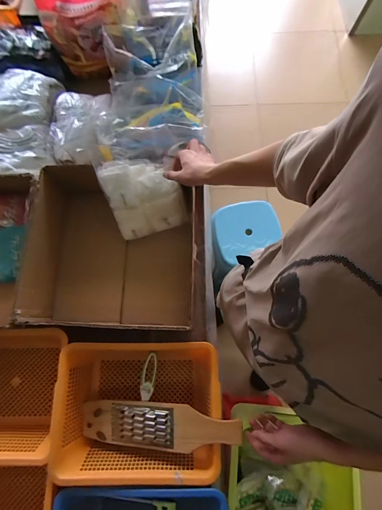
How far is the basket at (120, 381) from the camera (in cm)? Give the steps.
Opposite edges: (51, 414), (221, 414)
Real size ≈ 41.7 cm
Size in pixels = 221 - 51 = 170 px
Focal length ≈ 270 px
Depth = focal length · real size / size in pixels = 270 · 41.7 / 170 = 66.2 cm
